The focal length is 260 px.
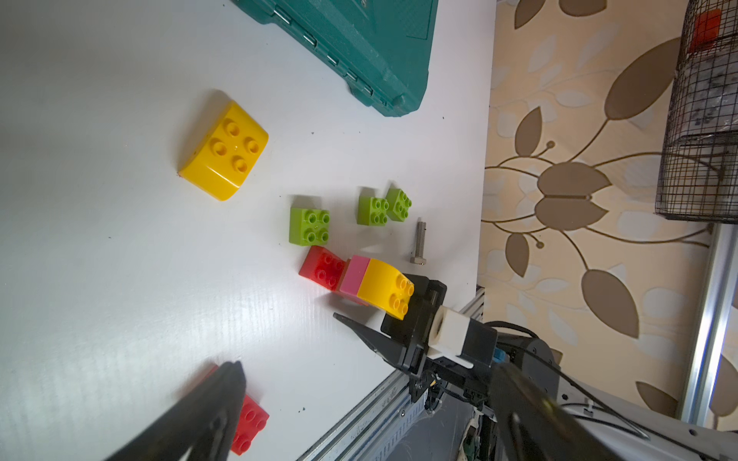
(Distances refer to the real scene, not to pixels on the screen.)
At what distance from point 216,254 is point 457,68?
48.6 cm

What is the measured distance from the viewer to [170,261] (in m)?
0.173

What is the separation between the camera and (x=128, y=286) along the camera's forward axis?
15.7 centimetres

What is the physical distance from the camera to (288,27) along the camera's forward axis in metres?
0.193

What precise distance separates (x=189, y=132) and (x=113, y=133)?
0.125ft

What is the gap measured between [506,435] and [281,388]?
0.225 metres

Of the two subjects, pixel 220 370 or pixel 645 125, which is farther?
pixel 645 125

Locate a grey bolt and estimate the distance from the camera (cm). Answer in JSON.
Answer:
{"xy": [419, 241], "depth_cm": 41.1}

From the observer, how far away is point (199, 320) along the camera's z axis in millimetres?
189

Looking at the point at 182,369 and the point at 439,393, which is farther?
the point at 439,393

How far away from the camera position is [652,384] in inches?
21.57

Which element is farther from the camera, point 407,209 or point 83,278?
point 407,209

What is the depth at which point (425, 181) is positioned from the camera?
0.424 m

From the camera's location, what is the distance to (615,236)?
56.1 centimetres

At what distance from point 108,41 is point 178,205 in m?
0.089

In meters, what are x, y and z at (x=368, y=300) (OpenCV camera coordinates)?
(0.000, 0.057, 0.225)

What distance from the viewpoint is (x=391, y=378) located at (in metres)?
0.402

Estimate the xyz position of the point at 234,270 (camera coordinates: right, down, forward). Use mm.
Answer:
(-107, 30, 205)
